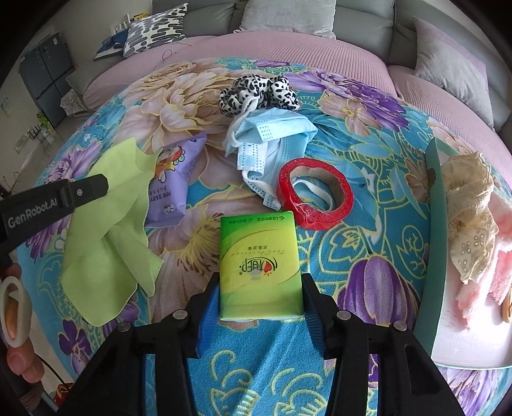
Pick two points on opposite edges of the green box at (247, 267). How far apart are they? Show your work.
Real span ≈ 4.4 cm
Edge pixels: (220, 269), (298, 264)
Span in pixels = sqrt((298 - 220)^2 + (269 - 264)^2) = 78 px
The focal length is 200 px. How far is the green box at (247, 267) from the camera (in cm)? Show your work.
Distance = focal length * real span / span in pixels = 200 * 4.4 / 78 = 11.3 cm
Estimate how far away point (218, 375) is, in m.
0.096
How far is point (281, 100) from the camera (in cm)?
15.7
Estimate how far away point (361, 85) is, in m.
0.240
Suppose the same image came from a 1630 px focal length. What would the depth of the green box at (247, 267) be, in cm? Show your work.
Distance = focal length * real span / span in pixels = 1630 * 4.4 / 78 = 91.9 cm
